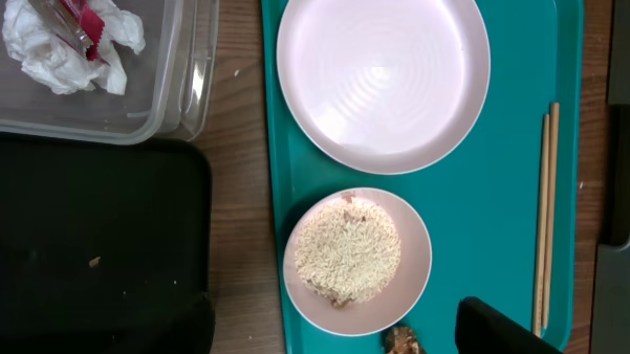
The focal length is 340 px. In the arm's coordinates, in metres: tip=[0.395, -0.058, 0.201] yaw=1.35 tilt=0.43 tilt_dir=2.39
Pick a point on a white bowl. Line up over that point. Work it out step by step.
White bowl: pixel (360, 319)
Going straight down, the gripper lands at: (281, 209)
Gap right in the image ≈ 0.064 m
Gap up in the image ≈ -0.093 m
Image right, in the arm's axes = (cos(yaw), sin(yaw)) = (cos(1.35), sin(1.35)) = (0.219, 0.976)
Image up, in the arm's axes = (-sin(yaw), cos(yaw)) = (-0.976, 0.219)
Move = gap right * image right + gap up * image up = 0.064 * (0.219, 0.976) + (-0.093) * (-0.976, 0.219) = (0.105, 0.042) m
New position = tip + move = (0.395, -0.058) + (0.105, 0.042) = (0.500, -0.016) m
Distance to move = sqrt(0.105^2 + 0.042^2) = 0.113 m
Lined up to begin with (within 0.02 m)? 0.113 >= 0.02, so no
